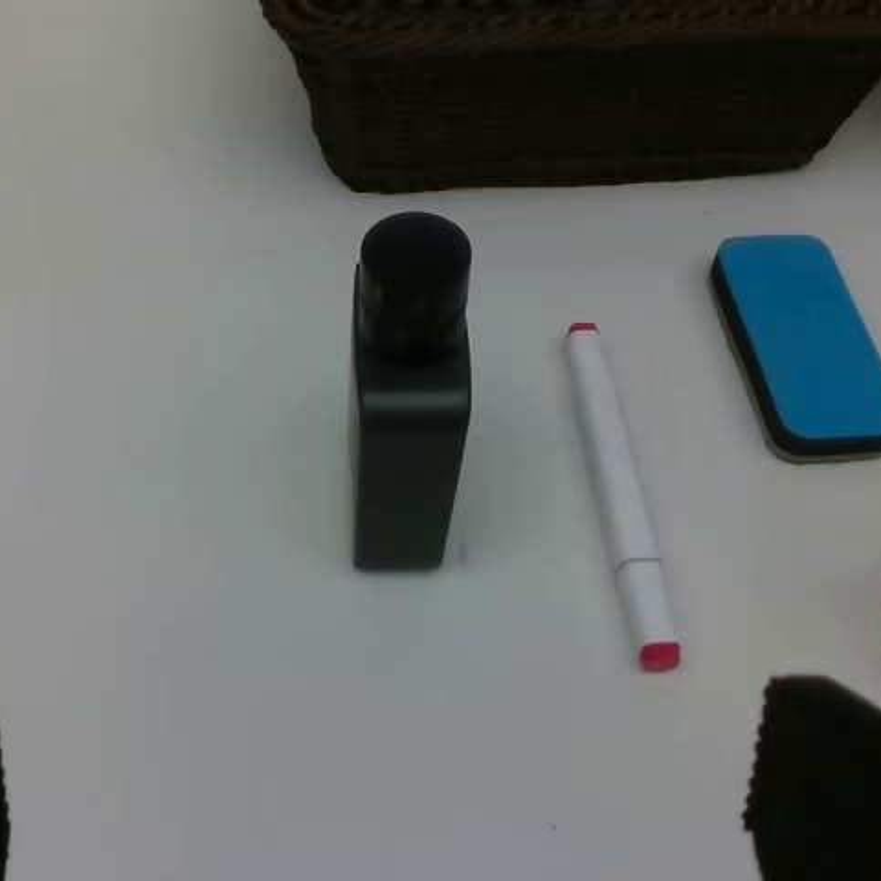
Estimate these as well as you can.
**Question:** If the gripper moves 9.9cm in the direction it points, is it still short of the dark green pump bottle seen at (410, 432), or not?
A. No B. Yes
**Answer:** B.

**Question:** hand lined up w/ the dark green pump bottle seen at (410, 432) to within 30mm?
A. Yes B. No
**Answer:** B.

